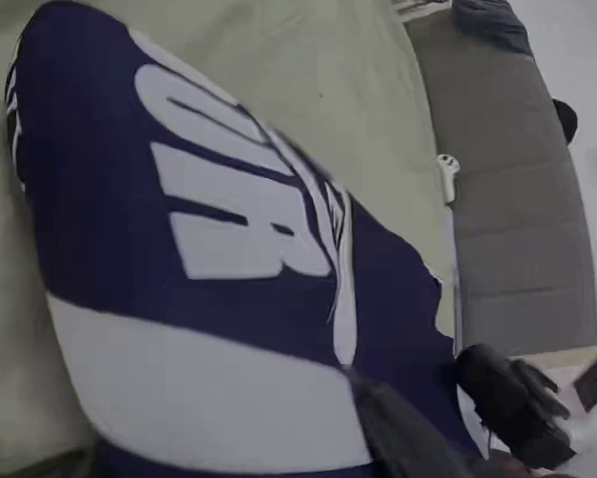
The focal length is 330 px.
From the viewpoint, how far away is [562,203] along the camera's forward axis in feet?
2.241

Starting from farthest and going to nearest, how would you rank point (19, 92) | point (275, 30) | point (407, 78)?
point (407, 78) > point (275, 30) > point (19, 92)

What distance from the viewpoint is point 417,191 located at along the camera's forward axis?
479 mm

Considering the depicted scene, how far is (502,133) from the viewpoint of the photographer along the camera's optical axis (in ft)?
2.583

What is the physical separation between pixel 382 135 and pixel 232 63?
24.3 cm

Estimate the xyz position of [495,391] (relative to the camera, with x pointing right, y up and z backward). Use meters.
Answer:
(0.140, -0.108, -0.196)

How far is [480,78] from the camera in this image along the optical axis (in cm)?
83.6

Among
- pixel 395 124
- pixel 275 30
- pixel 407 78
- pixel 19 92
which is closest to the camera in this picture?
pixel 19 92

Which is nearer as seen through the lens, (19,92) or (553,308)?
(19,92)

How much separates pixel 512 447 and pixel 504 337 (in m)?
0.656

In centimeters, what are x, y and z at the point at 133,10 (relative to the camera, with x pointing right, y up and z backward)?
(-6.1, 8.7, -9.7)

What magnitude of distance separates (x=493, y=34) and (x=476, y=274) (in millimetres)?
725

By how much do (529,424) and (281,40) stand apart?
0.307m

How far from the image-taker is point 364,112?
314 mm

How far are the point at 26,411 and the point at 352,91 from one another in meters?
0.319

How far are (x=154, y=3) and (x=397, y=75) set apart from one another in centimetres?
52.6

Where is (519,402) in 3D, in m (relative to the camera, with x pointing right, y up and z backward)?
(0.156, -0.114, -0.184)

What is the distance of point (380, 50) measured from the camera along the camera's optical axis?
1.493 ft

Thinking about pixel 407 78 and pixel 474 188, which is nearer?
pixel 407 78

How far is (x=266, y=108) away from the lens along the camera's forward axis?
166 mm

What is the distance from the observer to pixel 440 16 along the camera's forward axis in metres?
0.927

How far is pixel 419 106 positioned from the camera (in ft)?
2.279

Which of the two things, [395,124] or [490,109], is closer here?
[395,124]
